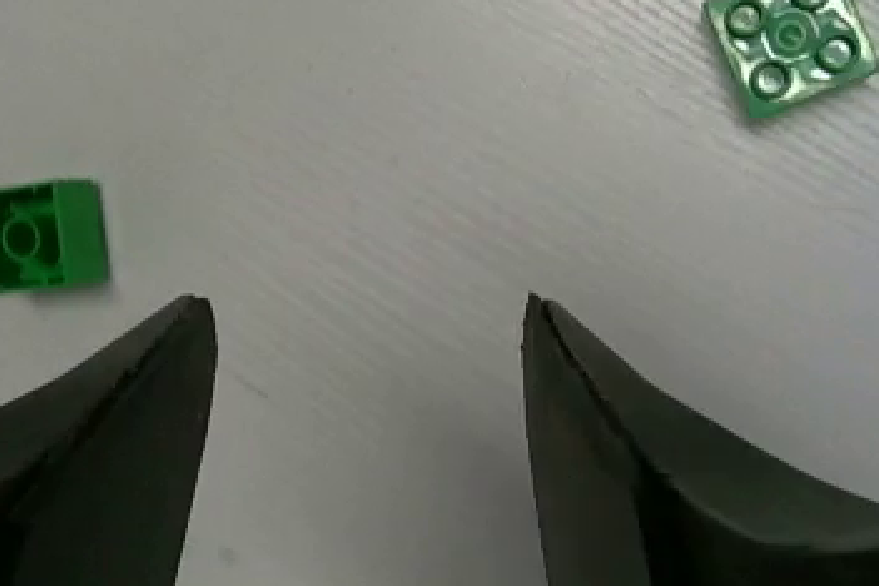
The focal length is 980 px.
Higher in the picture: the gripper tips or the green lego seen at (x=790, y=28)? The green lego seen at (x=790, y=28)
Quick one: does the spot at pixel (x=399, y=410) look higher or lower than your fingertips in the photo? Lower
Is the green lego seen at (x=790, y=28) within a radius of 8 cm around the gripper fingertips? No
